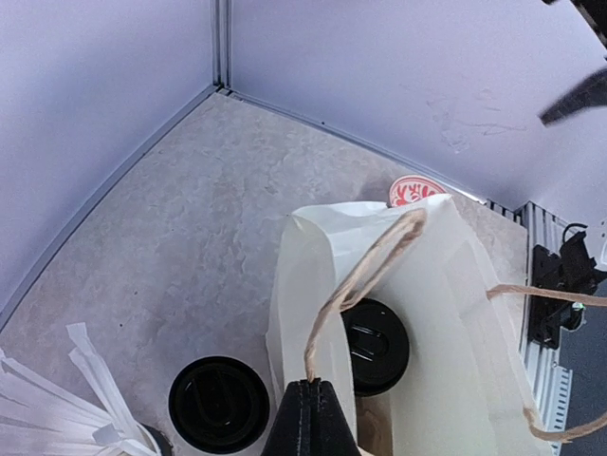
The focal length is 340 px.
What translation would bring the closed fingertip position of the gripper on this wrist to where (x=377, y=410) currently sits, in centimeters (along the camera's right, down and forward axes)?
(7.7, 14.6, 22.6)

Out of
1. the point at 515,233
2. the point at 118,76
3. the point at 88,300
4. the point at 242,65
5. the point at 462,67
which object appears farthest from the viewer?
the point at 242,65

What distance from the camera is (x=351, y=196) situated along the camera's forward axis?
0.546 metres

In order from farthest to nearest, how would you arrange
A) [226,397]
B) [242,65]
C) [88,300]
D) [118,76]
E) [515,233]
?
[242,65]
[515,233]
[118,76]
[88,300]
[226,397]

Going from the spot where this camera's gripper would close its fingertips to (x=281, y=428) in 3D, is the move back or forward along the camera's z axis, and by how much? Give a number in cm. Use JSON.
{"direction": "back", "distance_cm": 2.6}

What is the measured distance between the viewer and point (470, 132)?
56.8 cm

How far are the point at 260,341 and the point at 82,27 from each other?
1.571 feet

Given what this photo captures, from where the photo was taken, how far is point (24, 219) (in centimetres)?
36.4

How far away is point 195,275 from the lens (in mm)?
433

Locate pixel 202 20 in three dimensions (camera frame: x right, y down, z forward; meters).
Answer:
(-0.197, -0.402, 0.542)

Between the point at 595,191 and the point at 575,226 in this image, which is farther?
the point at 575,226

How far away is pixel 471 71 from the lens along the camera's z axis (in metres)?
0.481

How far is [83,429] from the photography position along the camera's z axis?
0.676 ft

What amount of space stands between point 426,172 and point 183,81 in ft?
1.729

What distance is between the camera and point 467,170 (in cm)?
63.3

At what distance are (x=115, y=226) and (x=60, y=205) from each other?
103 millimetres

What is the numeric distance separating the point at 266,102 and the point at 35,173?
0.507 meters

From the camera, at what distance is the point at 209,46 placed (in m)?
0.608

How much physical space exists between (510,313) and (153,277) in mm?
543

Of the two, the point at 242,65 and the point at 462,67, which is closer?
the point at 462,67

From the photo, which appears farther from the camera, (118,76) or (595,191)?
(595,191)

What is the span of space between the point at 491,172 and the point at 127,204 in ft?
2.227

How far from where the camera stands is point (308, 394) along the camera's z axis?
0.265ft

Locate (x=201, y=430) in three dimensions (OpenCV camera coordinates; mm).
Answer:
(-84, 166, 232)

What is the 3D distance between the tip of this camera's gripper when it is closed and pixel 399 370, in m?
0.203

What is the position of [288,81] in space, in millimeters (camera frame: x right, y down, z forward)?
(-33, -308, 657)

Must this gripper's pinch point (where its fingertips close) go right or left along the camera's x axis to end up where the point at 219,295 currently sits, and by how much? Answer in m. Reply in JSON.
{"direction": "left", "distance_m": 0.112}
